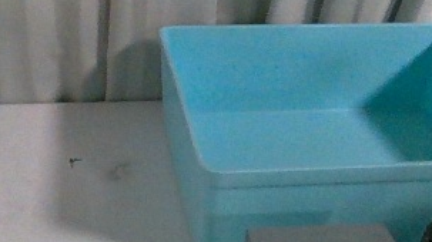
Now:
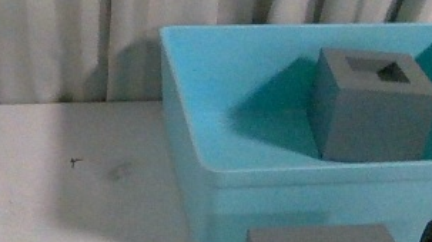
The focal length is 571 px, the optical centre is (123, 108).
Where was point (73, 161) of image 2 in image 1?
[72, 161]
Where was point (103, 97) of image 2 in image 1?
[102, 97]
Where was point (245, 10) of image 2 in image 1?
[244, 10]
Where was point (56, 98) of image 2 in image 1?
[55, 98]
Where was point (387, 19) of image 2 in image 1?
[386, 17]
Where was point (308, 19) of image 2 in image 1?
[307, 18]
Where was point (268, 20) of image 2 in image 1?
[267, 20]
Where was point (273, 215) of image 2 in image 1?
[272, 215]
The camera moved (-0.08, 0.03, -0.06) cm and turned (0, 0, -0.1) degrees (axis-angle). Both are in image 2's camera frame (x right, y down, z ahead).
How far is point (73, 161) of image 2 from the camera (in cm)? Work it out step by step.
Same point in image 1: (72, 161)
Lens distortion: small
Corrected for the turn = (72, 161) rotated by (0, 0, 0.1) degrees = (72, 161)
Parallax in x = 72 - 73 = -1 px, too small to triangulate
Estimated depth ≈ 54.8 cm
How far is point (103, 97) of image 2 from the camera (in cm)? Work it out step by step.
Same point in image 1: (102, 97)
Lens distortion: small
Corrected for the turn = (102, 97) rotated by (0, 0, 0.1) degrees = (102, 97)
Parallax in x = 102 - 103 = -1 px, too small to triangulate
Estimated depth ≈ 64.2 cm
